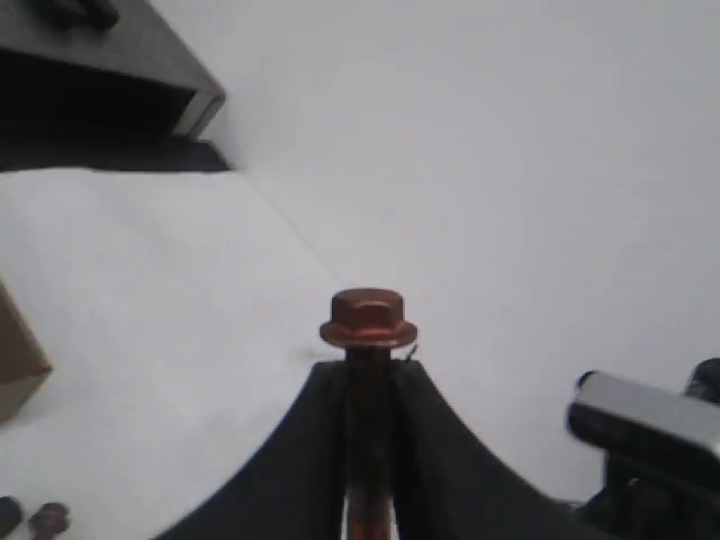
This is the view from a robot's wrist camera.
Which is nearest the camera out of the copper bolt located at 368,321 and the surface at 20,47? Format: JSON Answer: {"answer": "copper bolt located at 368,321"}
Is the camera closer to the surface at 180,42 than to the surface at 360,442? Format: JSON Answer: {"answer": false}
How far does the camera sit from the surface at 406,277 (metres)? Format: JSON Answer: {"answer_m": 0.647}
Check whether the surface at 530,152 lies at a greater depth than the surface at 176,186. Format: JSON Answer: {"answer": false}
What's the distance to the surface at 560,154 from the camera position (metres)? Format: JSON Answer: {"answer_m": 0.558}
